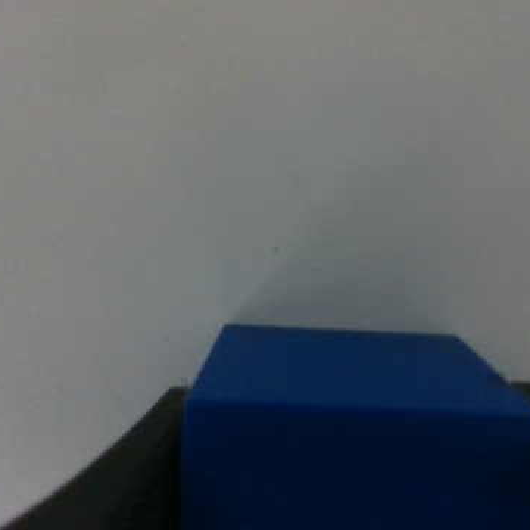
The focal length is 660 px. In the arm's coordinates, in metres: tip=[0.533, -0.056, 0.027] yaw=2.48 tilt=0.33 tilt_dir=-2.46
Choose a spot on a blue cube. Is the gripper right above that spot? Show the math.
Blue cube: pixel (358, 429)
Where the gripper would land: (341, 447)
Error right in the image ≈ 0.000 m
Error up in the image ≈ 0.009 m
Image right, in the arm's axes = (cos(yaw), sin(yaw)) = (cos(2.48), sin(2.48)) = (-0.789, 0.614)
Image up, in the arm's axes = (-sin(yaw), cos(yaw)) = (-0.614, -0.789)
Move = error right × image right + error up × image up = 0.000 × (-0.789, 0.614) + 0.009 × (-0.614, -0.789) = (-0.006, -0.007) m
New position = tip + move = (0.533, -0.056) + (-0.006, -0.007) = (0.527, -0.063) m
Distance to move = √((-0.006)² + (-0.007)²) = 0.009 m
Lined up (within 0.02 m)? 0.009 < 0.02, so yes
